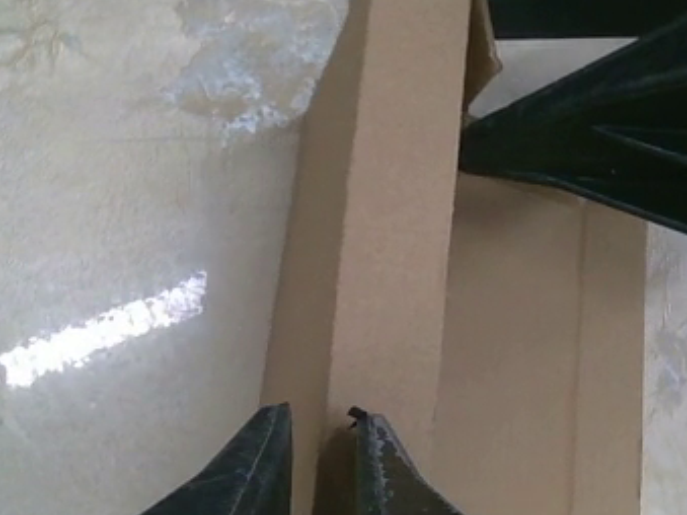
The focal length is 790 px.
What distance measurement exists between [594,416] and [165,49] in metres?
0.184

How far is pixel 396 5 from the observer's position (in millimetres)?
177

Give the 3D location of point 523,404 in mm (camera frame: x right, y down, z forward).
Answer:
(59, 48, 254)

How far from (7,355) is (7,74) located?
0.080m

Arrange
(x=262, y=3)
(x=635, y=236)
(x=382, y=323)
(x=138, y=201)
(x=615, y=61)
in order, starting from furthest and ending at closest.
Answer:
(x=635, y=236)
(x=262, y=3)
(x=138, y=201)
(x=615, y=61)
(x=382, y=323)

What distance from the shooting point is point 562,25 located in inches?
9.28

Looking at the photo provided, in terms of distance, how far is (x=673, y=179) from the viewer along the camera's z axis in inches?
7.92

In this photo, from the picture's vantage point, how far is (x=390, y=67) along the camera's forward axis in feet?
0.566

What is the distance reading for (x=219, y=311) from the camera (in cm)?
23.1

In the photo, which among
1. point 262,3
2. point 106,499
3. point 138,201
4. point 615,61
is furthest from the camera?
point 262,3

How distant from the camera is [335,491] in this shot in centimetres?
14.7

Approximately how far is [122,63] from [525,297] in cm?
14.8

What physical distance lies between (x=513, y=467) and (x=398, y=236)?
0.388ft

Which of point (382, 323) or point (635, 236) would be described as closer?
point (382, 323)

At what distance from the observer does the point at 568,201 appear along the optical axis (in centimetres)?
28.2

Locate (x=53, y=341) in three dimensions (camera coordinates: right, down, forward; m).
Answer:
(-0.078, 0.023, 0.213)

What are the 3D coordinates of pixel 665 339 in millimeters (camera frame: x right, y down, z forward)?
(120, 31, 289)

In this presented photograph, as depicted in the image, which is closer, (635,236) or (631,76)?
(631,76)

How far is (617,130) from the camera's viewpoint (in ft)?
0.622

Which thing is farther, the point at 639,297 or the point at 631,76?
the point at 639,297

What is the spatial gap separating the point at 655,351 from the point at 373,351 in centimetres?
17.0

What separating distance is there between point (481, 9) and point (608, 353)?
140 millimetres

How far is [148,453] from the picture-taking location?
0.700 ft
